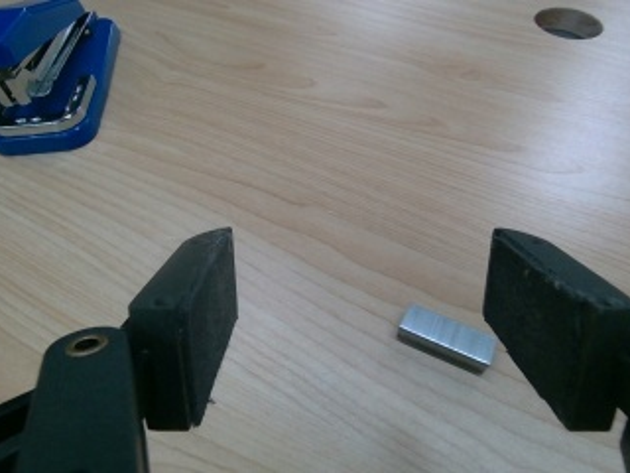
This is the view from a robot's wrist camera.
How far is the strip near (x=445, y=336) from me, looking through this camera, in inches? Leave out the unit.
6.5
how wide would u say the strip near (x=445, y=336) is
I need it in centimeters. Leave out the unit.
1.5
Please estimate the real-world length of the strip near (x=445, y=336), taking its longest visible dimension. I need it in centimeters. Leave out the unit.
3.7
